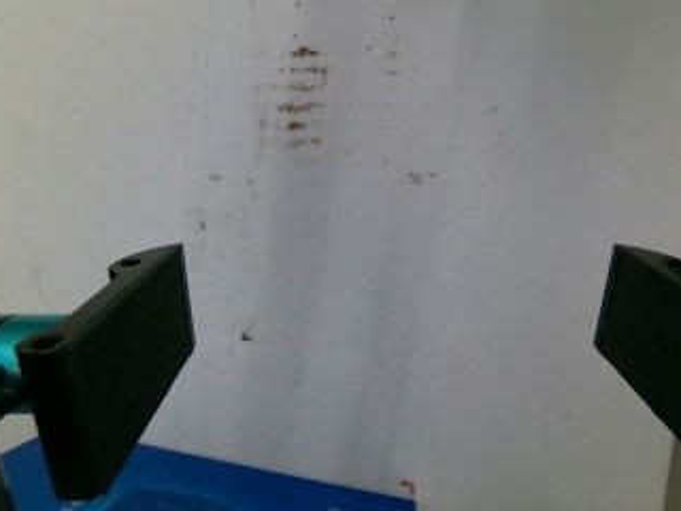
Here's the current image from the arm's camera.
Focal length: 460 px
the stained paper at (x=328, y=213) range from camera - 0.288 m
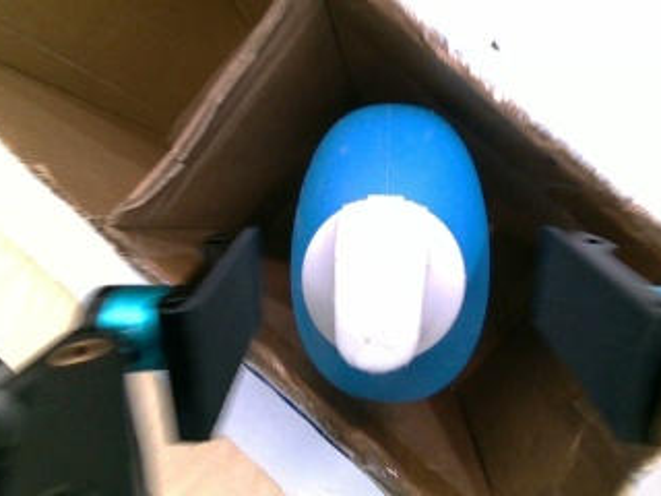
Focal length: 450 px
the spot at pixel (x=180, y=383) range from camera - 0.077 m
